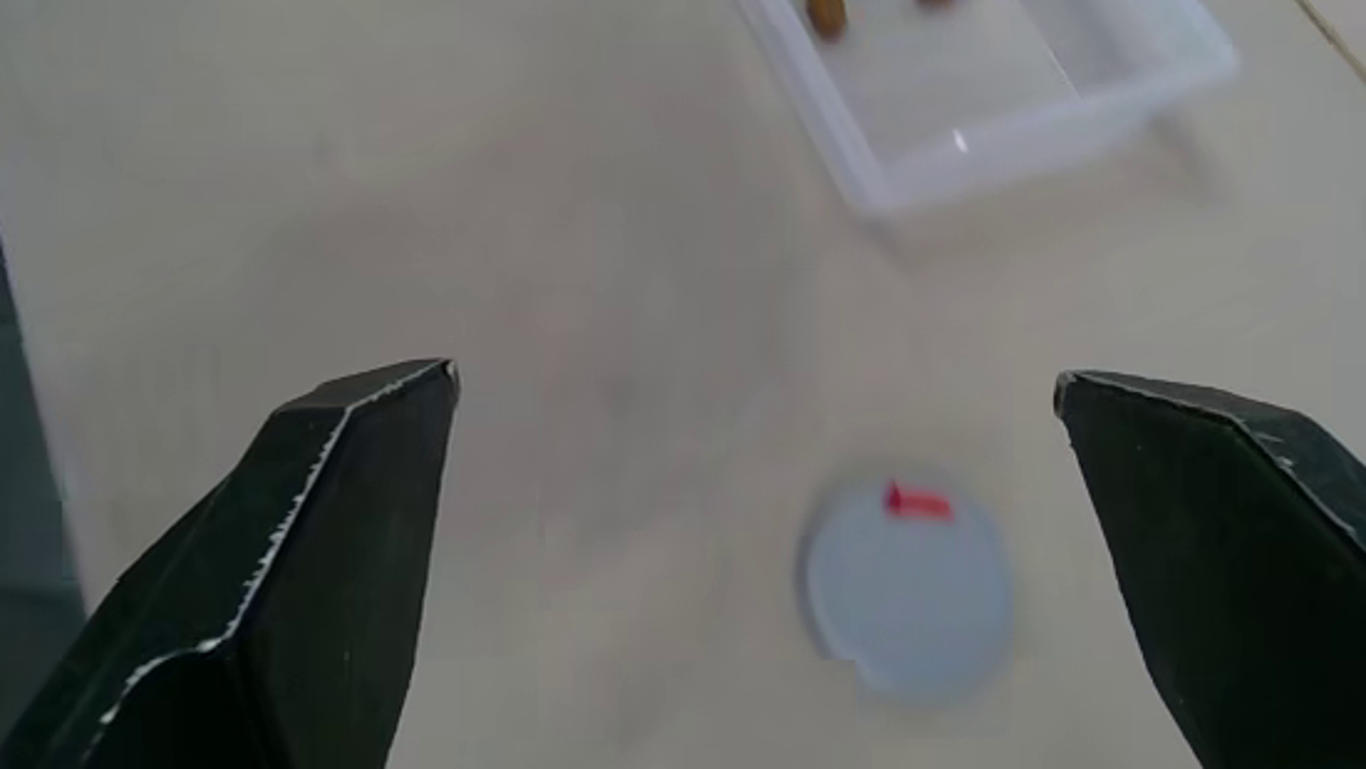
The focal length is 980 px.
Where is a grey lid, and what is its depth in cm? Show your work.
Pixel: (903, 561)
Edge pixels: (906, 472), (906, 695)
Size in pixels = 695 - 472 = 223 px
True size ≈ 5.0 cm
Distance = focal length × true size / size in pixels = 980 × 5.0 / 223 = 22.0 cm
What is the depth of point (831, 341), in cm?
24.4
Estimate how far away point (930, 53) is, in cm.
30.0
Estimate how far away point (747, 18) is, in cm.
28.9
